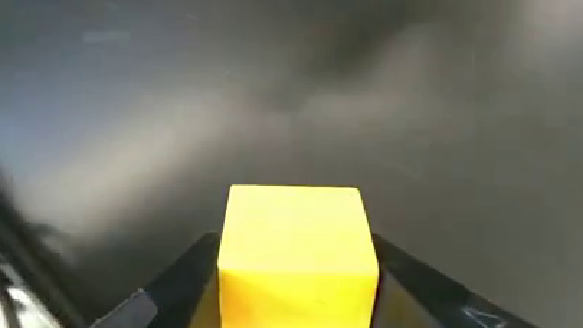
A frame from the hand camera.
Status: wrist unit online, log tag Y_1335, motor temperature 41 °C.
What is the range offset of the surface at [360, 111] behind the bright yellow block at [298, 269]?

Compared with the bright yellow block at [298, 269], the surface at [360, 111] is farther from the lens by 10.9 cm.

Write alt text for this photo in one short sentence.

A glowing yellow block sits between dark gripper fingers in front of a blurry grey surface.

What depth does the camera see the surface at [307, 46] at?

In this image, the depth of the surface at [307, 46] is roughly 18.2 cm.

Distance between the surface at [183, 294] and the bright yellow block at [298, 269] please

Measured in 3D, the distance from the surface at [183, 294] to the bright yellow block at [298, 269] is 2.1 cm.

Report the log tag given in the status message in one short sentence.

The log tag is Y_1335.

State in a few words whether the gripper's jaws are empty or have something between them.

Something between them

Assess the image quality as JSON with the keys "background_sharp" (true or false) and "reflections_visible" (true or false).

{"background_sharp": false, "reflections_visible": true}

Ranking the surface at [364, 156] and the surface at [183, 294] by distance from the camera, which comes out farther?

For the surface at [364, 156] versus the surface at [183, 294], the deeper object is the surface at [364, 156].

